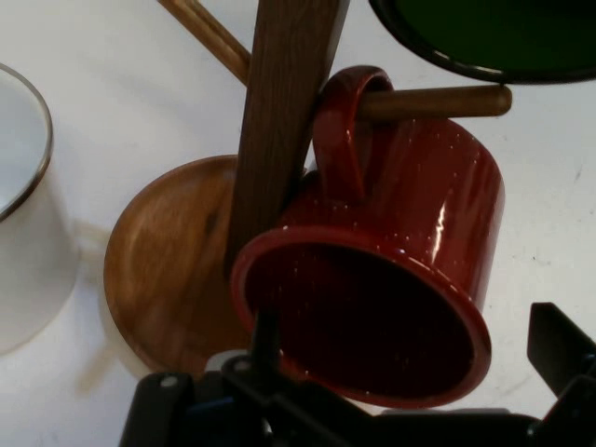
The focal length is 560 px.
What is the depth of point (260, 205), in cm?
22.4
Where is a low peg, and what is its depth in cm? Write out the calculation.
Location: (439, 100)
Edge pixels: (359, 106), (512, 100)
Size in the image = √((512 − 359)² + (106 − 100)²) = 153 px
Physical size ≈ 4.8 cm
Depth = focal length × physical size ÷ size in the image = 560 × 4.8 ÷ 153 = 17.6 cm
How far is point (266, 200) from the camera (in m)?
0.221
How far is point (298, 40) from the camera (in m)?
0.168
